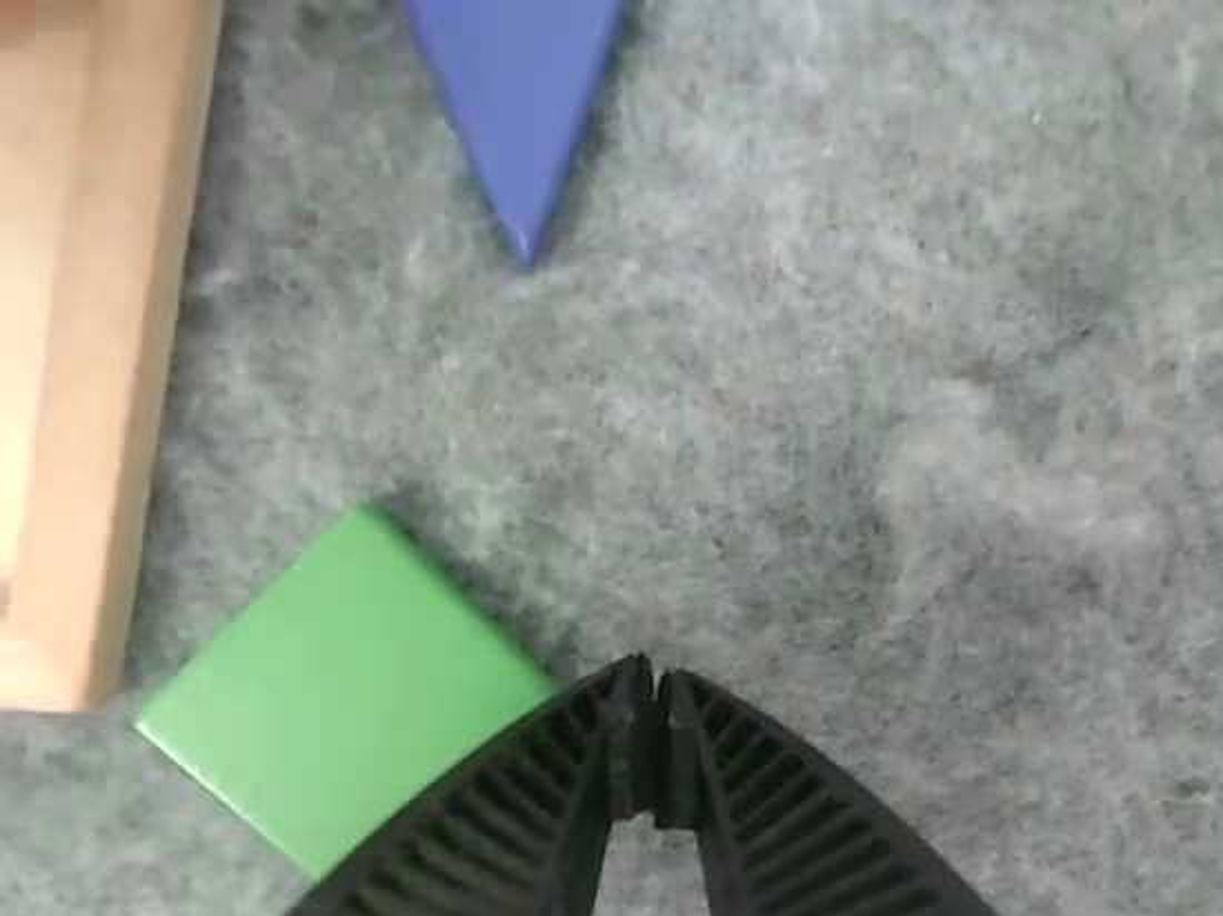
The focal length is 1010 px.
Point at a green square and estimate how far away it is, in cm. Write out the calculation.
Location: (334, 714)
Edges: (231, 808), (458, 592)
Size in the image = √((458 − 231)² + (808 − 592)²) = 313 px
Real size ≈ 3.4 cm
Distance = focal length × real size ÷ size in the image = 1010 × 3.4 ÷ 313 = 11.0 cm
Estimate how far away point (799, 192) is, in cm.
12.9
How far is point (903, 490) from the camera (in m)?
0.131
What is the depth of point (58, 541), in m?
0.113
